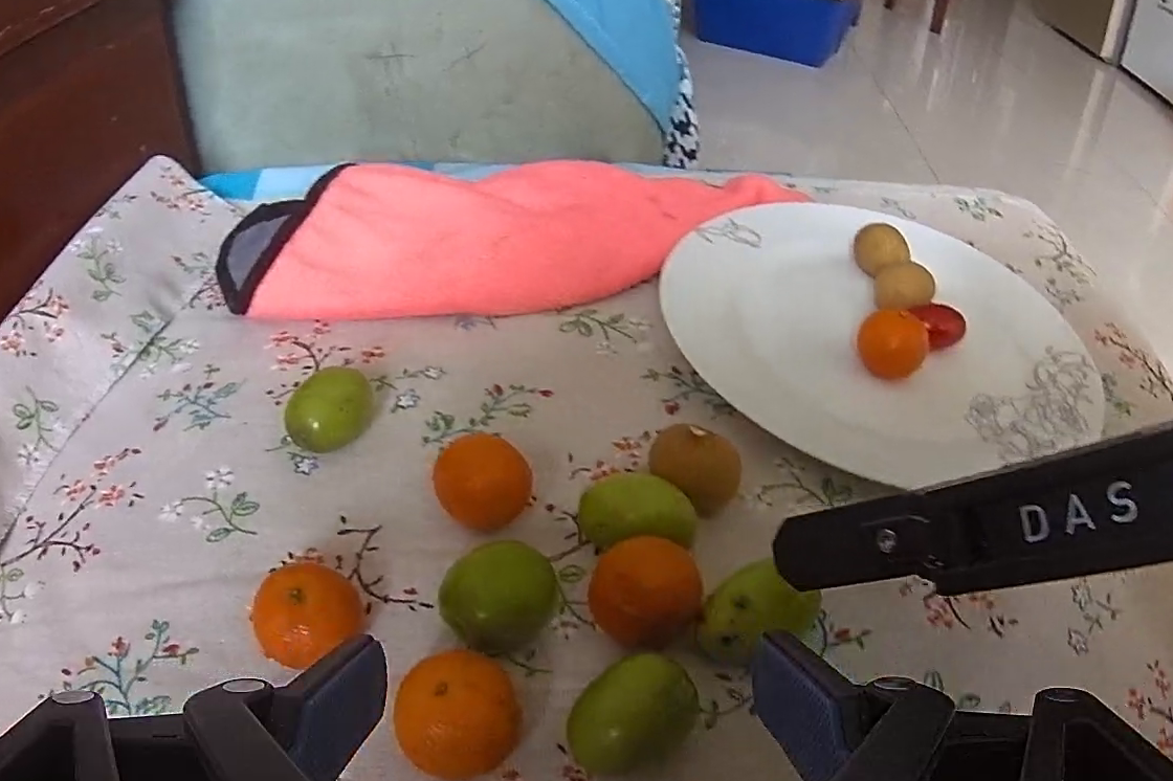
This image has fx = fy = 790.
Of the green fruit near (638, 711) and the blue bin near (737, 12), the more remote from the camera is the blue bin.
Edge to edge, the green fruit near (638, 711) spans 36 millimetres.
